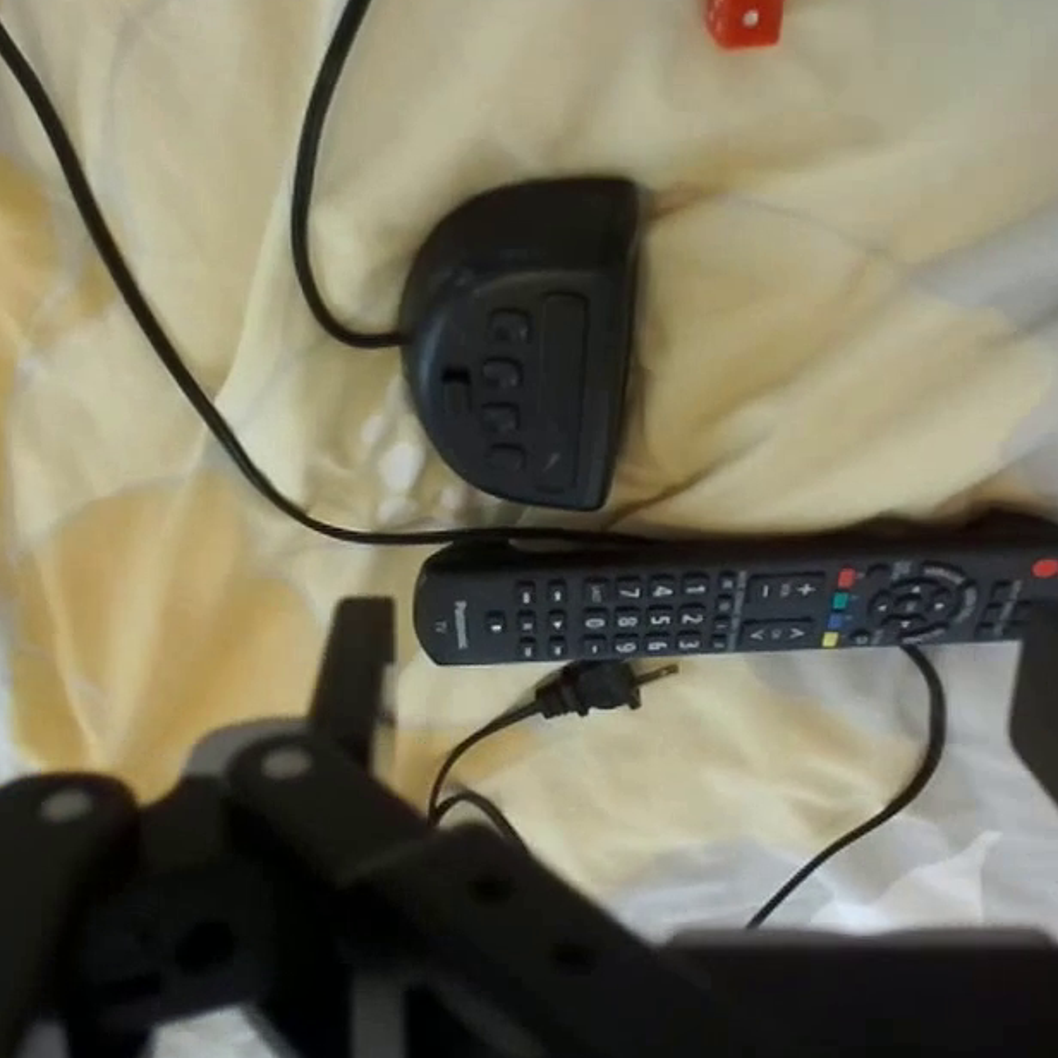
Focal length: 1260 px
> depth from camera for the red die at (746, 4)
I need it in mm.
It's about 307 millimetres away.
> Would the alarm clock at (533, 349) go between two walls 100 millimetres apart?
yes
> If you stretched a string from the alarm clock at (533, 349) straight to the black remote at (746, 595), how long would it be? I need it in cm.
My estimate is 11.5 centimetres.
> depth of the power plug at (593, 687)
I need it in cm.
Maybe 45.0 centimetres.
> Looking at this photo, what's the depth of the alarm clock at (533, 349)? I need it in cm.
The alarm clock at (533, 349) sits about 35.0 centimetres away.
